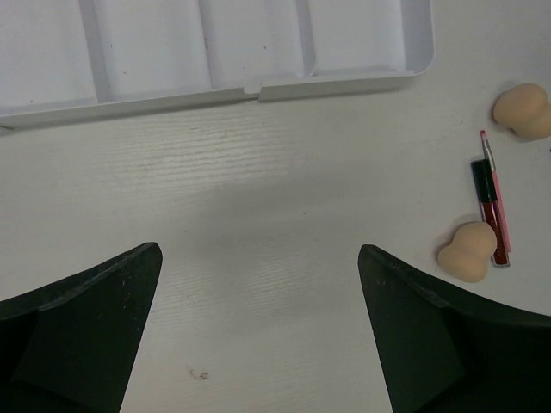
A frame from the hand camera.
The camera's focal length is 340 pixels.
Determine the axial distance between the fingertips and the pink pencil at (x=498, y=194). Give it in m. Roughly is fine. Roughly 0.13 metres ahead of the tips.
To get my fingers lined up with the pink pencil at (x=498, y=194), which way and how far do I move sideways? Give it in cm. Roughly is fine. From here, 21 centimetres to the right.
